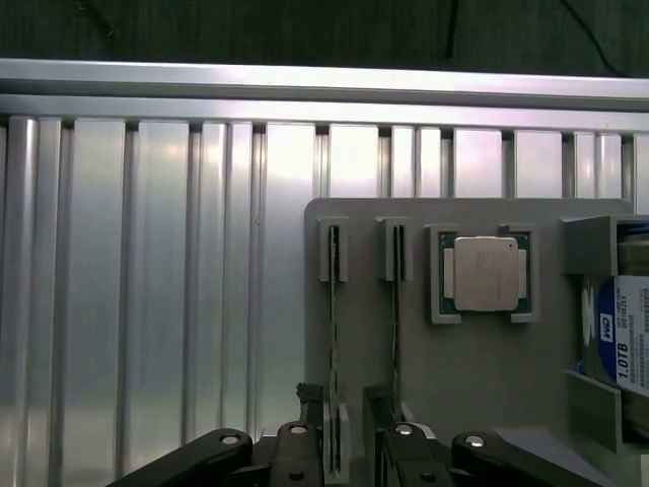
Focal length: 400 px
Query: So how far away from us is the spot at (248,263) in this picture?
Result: 24.5 cm
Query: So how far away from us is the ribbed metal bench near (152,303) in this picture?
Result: 24.1 cm
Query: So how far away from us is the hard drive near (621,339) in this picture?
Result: 20.9 cm
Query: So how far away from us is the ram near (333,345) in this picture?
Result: 23.0 cm
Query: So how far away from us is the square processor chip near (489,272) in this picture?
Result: 23.1 cm
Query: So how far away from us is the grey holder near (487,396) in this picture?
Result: 24.2 cm
